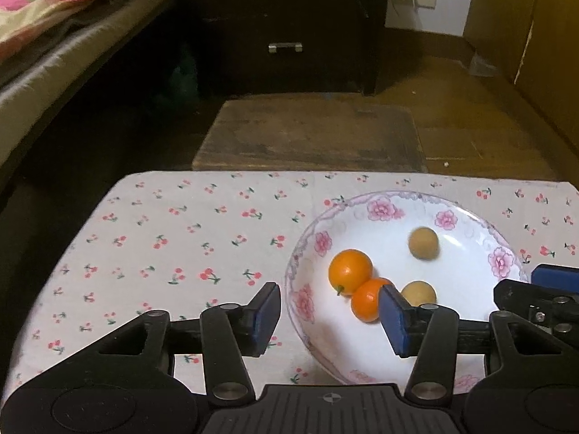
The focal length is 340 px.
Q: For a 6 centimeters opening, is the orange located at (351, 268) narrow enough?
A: yes
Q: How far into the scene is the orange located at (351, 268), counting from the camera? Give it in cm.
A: 23.9 centimeters
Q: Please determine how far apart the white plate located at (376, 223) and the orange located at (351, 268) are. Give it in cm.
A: 6.9 centimeters
